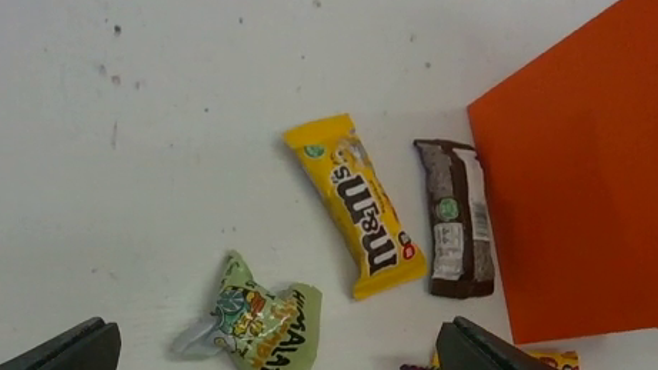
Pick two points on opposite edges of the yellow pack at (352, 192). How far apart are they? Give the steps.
Actual size ≈ 13.3 cm
Opposite edges: (320, 120), (393, 286)
Apparent size = sqrt((393 - 320)^2 + (286 - 120)^2) = 181 px
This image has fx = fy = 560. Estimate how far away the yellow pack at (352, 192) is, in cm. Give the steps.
Distance from the camera = focal length * actual size / apparent size = 560 * 13.3 / 181 = 41.1 cm
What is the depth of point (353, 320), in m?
0.400
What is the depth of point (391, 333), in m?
0.409
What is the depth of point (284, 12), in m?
0.438
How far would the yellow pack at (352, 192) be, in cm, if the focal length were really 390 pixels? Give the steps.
Distance from the camera = focal length * actual size / apparent size = 390 * 13.3 / 181 = 28.7 cm
